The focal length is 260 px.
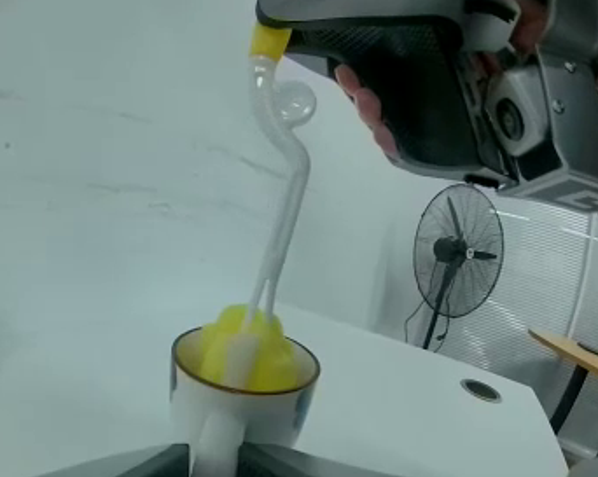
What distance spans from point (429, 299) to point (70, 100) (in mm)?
1856

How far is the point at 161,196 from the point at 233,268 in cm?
22.6

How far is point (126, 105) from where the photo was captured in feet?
1.120

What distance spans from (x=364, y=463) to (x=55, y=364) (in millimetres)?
336

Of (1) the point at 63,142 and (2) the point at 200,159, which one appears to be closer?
(1) the point at 63,142

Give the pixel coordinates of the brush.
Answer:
[242,352]

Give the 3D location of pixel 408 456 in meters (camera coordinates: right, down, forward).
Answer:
(0.112, 0.181, 0.188)

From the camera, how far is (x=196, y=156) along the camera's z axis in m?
0.461

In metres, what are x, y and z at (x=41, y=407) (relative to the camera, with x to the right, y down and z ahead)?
(-0.220, 0.138, 0.124)

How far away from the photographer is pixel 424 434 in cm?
22.4

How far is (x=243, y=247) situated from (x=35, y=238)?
41.0 cm

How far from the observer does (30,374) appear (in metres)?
0.155

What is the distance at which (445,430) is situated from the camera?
0.235m

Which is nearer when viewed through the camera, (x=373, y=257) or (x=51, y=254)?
(x=51, y=254)

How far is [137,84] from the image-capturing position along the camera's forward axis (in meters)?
0.353

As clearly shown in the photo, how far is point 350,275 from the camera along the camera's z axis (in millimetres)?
1229

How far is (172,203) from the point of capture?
16.60 inches

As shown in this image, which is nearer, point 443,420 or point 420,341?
point 443,420
